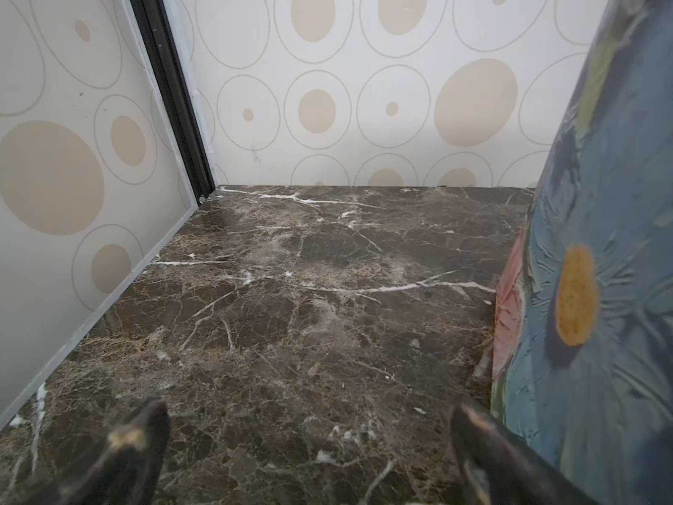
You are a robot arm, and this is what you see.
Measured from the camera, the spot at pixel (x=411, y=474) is seventeen centimetres away.
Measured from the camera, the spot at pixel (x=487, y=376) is twenty-one centimetres away.
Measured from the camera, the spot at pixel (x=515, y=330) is eighteen centimetres away.
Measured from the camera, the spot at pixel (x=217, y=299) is twenty-seven centimetres away.
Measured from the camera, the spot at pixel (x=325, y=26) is thirty-seven centimetres away.
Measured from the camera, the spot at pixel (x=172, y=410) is nineteen centimetres away.
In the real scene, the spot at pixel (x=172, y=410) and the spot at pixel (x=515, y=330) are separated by twenty-three centimetres, point to point.
